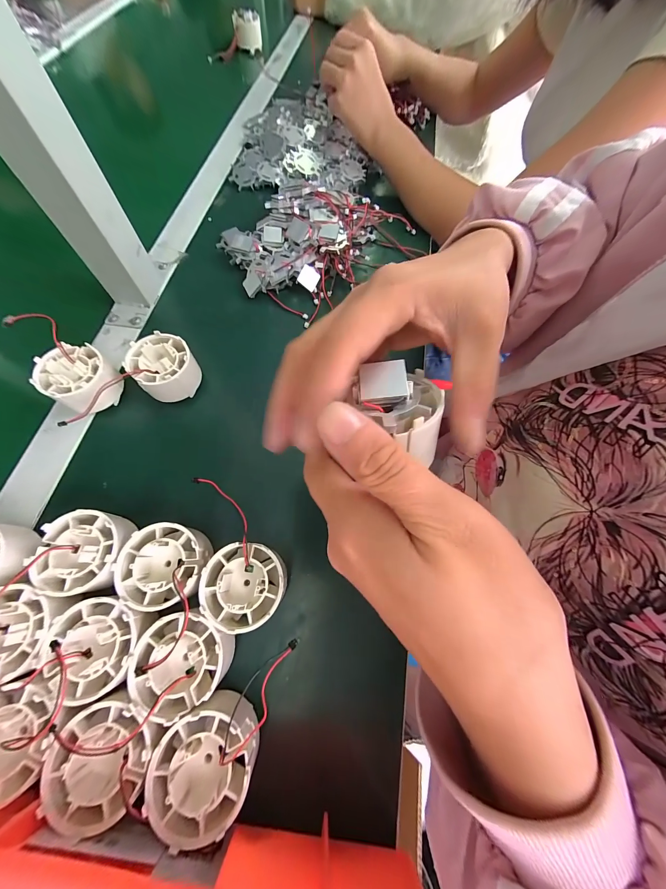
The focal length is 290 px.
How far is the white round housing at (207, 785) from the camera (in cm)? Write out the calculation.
Edge pixels: (222, 690), (175, 853)
Actual size ~ 9.4 cm
Size in the image = sqrt((222 - 175)**2 + (853 - 690)**2) = 170 px
Distance from the camera = focal length * actual size / size in the image = 290 * 9.4 / 170 = 16.0 cm
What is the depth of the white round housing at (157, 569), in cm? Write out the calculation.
Edge pixels: (116, 560), (209, 559)
Actual size ~ 6.3 cm
Size in the image = sqrt((209 - 116)**2 + (560 - 559)**2) = 93 px
Distance from the camera = focal length * actual size / size in the image = 290 * 6.3 / 93 = 19.6 cm
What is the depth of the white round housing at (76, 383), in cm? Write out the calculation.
Edge pixels: (31, 384), (122, 384)
Actual size ~ 8.0 cm
Size in the image = 122 - 31 = 91 px
Distance from the camera = focal length * actual size / size in the image = 290 * 8.0 / 91 = 25.5 cm
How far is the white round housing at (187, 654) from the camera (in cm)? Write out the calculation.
Edge pixels: (208, 620), (141, 714)
Actual size ~ 7.2 cm
Size in the image = sqrt((208 - 141)**2 + (714 - 620)**2) = 115 px
Distance from the camera = focal length * actual size / size in the image = 290 * 7.2 / 115 = 18.2 cm
